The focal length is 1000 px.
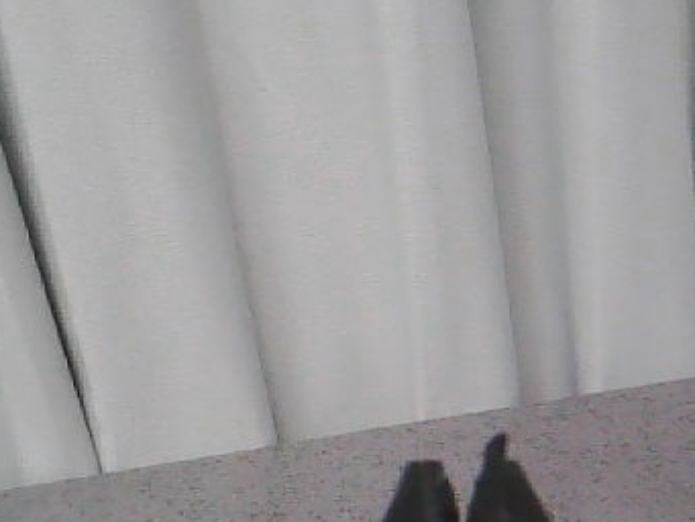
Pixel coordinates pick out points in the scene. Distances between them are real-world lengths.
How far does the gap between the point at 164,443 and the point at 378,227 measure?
0.18 metres

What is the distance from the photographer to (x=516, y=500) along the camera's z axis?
0.10m

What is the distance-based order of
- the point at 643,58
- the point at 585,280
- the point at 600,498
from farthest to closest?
the point at 585,280
the point at 643,58
the point at 600,498

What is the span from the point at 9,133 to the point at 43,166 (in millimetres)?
29

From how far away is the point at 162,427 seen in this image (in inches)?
24.63

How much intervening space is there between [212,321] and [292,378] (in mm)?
82

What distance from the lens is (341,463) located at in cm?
60.6

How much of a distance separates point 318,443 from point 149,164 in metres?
0.20

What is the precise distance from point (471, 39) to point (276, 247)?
178 mm

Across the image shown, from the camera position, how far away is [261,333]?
648 millimetres

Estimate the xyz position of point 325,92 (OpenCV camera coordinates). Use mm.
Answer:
(-13, -99, 596)

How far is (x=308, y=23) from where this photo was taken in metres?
0.58

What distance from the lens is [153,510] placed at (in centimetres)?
59.0

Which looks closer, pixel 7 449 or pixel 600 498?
pixel 600 498

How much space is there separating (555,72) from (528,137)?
44mm

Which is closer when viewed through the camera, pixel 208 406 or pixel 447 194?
pixel 447 194

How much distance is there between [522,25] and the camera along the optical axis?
1.929 ft

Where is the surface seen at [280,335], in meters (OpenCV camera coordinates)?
(-0.042, 0.048, 0.652)

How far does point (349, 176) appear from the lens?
0.61 metres

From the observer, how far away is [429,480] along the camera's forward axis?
4.09 inches

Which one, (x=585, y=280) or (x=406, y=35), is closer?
(x=406, y=35)

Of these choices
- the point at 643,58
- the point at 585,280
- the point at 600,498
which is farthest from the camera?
the point at 585,280

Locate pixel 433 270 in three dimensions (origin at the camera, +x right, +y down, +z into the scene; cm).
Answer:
(5.1, 0.6, 59.8)
